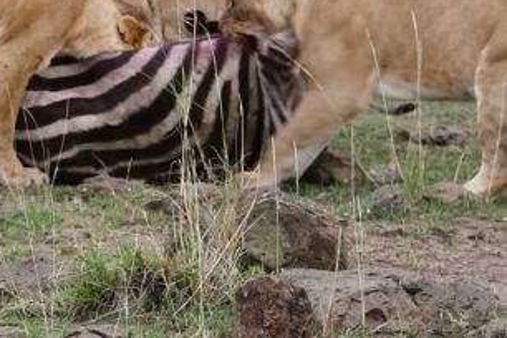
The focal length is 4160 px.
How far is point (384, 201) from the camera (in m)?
15.672
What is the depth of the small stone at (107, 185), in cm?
1717.2
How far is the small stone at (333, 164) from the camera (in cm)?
1803.1
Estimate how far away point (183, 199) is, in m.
14.934
